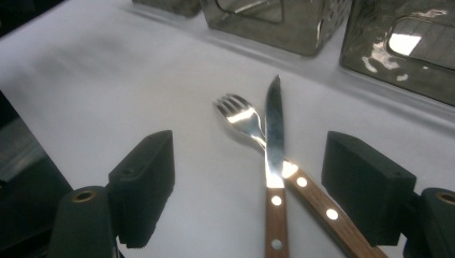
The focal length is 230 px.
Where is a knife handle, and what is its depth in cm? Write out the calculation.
Location: (274, 208)
Opposite edges: (266, 223), (287, 223)
Span in pixels = 287 - 266 = 21 px
Actual span ≈ 1.3 cm
Distance = focal length * actual span / span in pixels = 230 * 1.3 / 21 = 14.2 cm
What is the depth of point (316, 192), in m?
0.15
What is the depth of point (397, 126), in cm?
17.8
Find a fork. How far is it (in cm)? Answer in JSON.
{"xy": [237, 110], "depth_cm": 20.5}
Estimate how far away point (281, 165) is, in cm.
17.1
